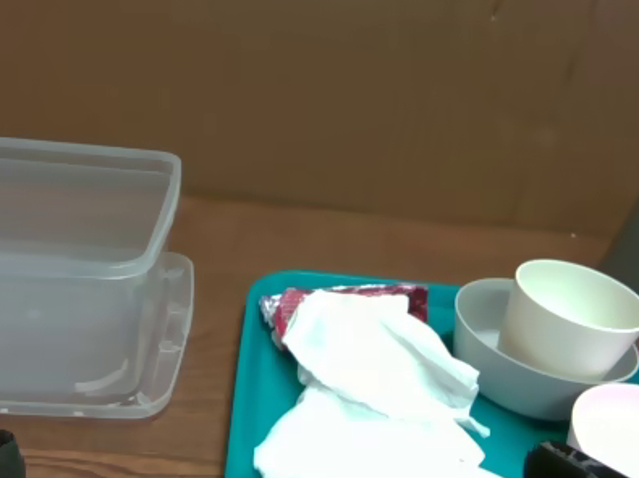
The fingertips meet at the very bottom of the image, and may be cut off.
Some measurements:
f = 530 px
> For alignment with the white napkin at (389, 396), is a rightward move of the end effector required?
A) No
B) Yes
B
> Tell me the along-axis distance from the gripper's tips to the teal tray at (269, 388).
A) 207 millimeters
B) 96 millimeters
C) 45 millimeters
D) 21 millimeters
A
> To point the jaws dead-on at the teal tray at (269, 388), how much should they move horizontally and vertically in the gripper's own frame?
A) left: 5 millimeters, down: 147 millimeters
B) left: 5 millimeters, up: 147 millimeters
A
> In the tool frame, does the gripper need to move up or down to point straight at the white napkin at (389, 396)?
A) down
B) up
A
